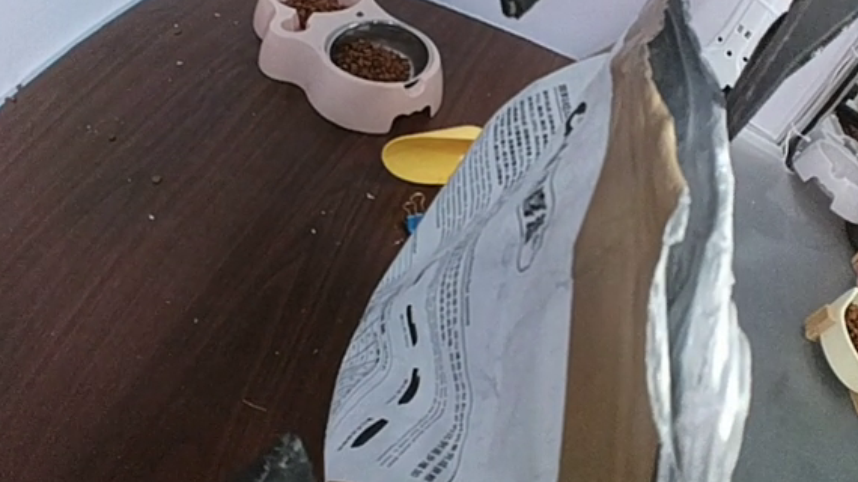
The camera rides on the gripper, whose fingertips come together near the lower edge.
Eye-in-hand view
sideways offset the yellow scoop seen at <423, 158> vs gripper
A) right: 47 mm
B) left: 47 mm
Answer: B)
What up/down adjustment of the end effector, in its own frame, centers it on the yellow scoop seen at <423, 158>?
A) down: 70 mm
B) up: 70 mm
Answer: A)
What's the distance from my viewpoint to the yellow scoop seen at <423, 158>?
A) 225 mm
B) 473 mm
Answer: B)
